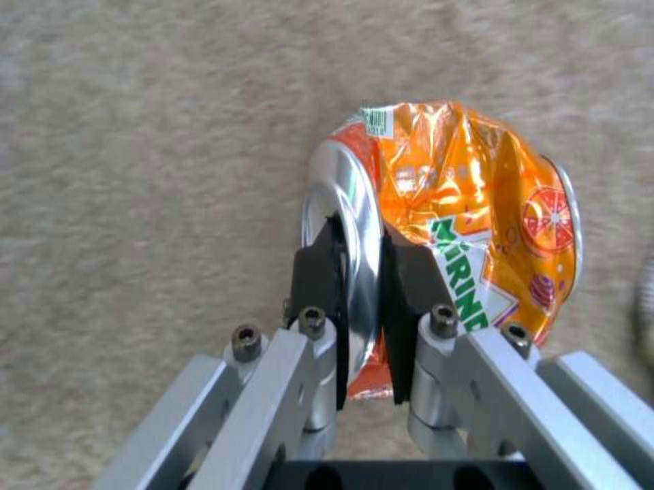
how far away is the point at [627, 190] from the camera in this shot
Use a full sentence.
The point at [627, 190] has a depth from the camera of 17.7 cm.
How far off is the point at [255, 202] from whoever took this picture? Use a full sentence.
In this image, the depth of the point at [255, 202] is roughly 14.8 cm.
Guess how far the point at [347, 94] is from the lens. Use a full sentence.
From where the picture was taken, the point at [347, 94] is about 15.8 cm away.
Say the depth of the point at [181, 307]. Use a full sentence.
The distance from the camera to the point at [181, 307] is 14.0 cm.
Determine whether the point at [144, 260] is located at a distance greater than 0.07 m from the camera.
Yes
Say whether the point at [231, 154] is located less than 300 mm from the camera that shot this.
Yes
